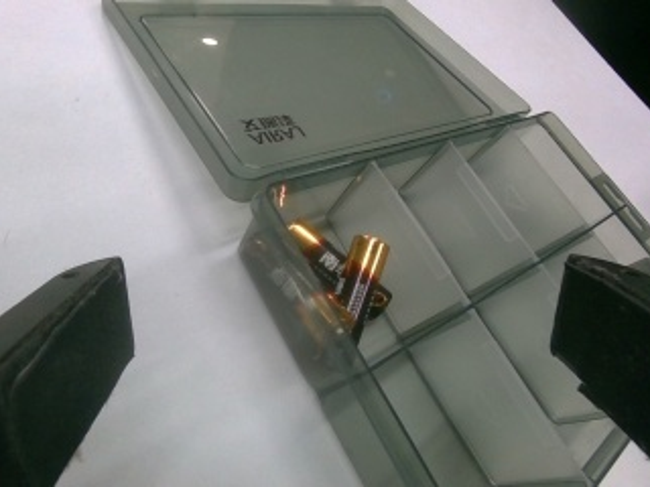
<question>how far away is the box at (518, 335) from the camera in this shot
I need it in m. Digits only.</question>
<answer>0.198</answer>
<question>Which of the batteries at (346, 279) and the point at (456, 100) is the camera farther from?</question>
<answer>point at (456, 100)</answer>
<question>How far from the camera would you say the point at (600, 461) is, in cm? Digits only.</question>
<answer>14.8</answer>
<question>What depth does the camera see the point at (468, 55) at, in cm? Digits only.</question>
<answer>29.1</answer>
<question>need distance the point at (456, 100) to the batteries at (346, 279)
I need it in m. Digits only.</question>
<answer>0.194</answer>
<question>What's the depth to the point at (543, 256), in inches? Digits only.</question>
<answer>8.7</answer>
